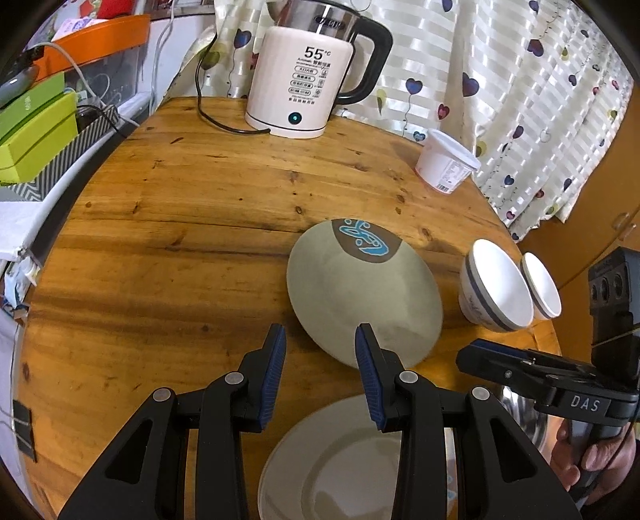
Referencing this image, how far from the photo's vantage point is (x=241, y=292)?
185mm

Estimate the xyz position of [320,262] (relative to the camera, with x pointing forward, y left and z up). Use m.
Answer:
(0.208, -0.002, 0.005)

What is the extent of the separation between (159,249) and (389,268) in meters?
0.213

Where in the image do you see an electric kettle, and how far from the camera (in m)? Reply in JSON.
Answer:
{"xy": [312, 80], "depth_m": 0.274}

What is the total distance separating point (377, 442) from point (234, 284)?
0.536 ft

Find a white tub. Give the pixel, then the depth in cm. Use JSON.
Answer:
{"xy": [446, 166], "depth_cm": 35.4}

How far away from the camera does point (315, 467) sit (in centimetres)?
12.2

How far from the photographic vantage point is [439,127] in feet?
1.807

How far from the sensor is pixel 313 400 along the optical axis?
15.5 cm

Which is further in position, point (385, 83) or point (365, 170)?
point (385, 83)

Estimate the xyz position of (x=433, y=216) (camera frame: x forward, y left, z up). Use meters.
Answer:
(0.340, -0.176, 0.079)

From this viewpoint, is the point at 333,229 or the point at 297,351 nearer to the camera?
the point at 297,351

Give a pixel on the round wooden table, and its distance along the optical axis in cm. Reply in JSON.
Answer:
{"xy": [180, 240], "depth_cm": 19.3}

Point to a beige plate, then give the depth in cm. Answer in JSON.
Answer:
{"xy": [360, 288], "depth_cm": 21.2}

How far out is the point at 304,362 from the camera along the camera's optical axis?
0.169 meters

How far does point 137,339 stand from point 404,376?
0.172 meters

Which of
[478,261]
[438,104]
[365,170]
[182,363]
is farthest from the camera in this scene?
[438,104]

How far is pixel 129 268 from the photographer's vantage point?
0.162 meters

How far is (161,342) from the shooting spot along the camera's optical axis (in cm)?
14.3

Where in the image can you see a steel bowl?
[524, 416]

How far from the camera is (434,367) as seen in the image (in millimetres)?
197

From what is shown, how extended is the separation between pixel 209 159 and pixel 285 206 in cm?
12.4
